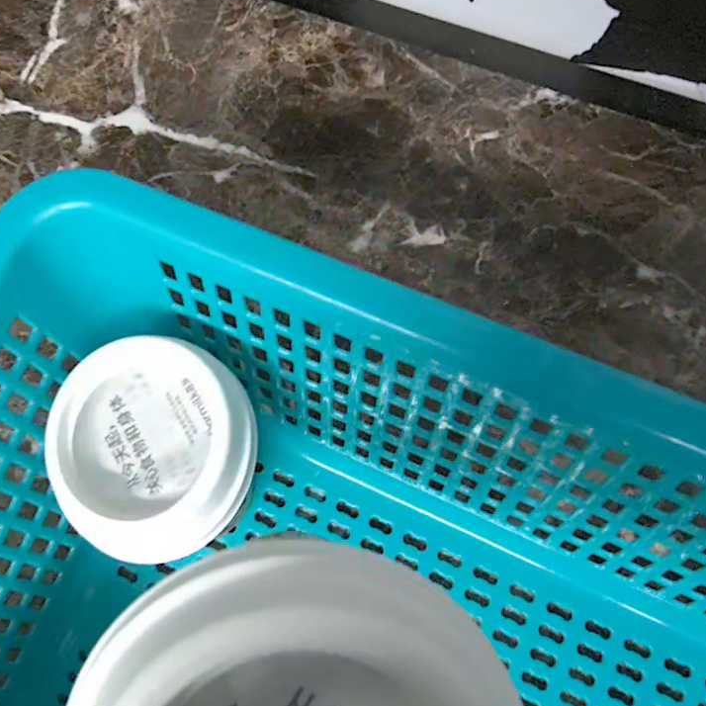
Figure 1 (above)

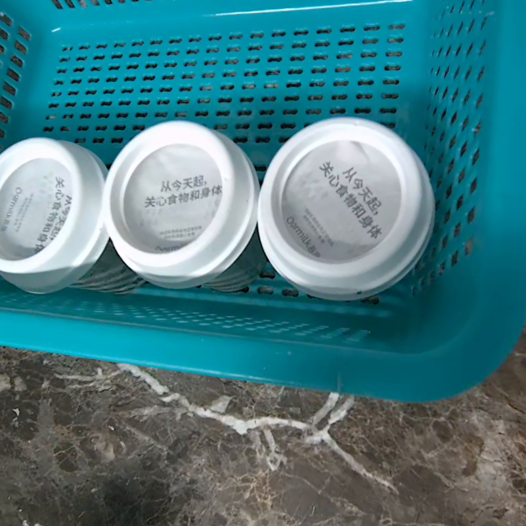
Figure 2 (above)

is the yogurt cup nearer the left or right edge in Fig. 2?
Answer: Right
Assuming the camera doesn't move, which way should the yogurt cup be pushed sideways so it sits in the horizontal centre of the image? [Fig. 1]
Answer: Right
